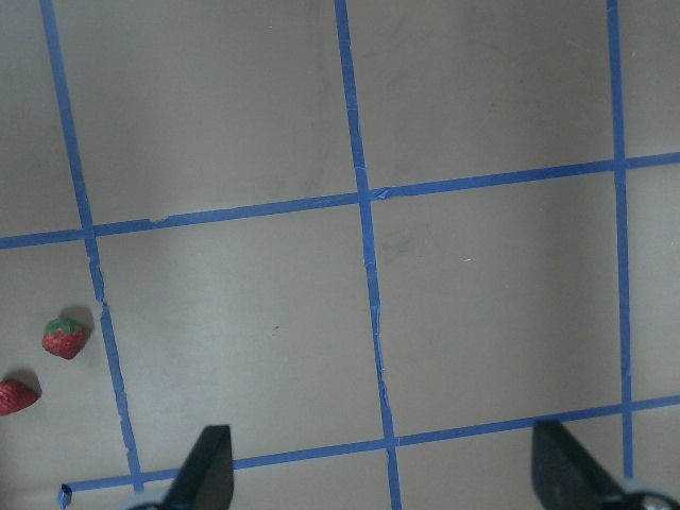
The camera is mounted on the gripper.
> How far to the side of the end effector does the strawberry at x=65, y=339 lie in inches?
left: 9.7 in
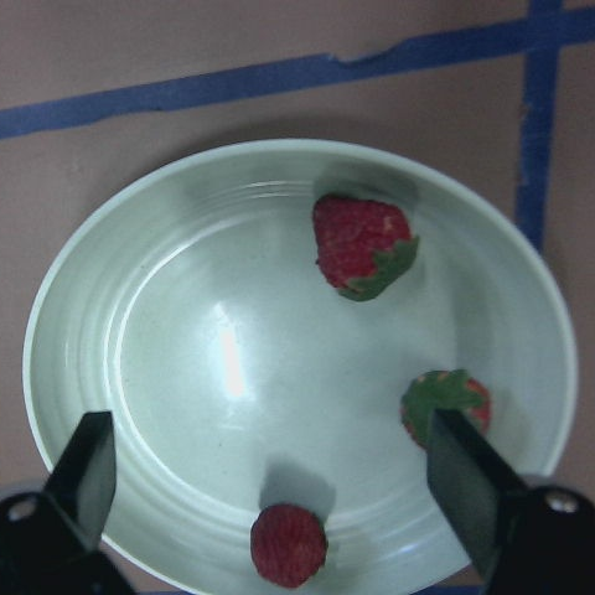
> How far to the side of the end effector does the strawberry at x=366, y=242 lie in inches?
right: 1.2 in
